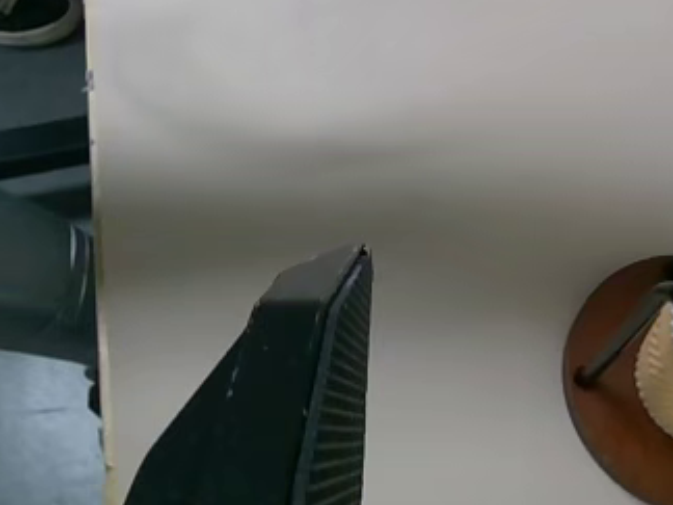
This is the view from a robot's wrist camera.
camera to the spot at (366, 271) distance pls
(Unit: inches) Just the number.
3.9

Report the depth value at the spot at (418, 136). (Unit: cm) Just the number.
38.6

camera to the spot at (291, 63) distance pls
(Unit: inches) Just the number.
15.8

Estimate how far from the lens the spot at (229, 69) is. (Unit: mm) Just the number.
401

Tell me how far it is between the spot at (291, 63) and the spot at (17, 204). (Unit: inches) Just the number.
10.2

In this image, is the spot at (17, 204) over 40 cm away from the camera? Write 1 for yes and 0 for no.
1

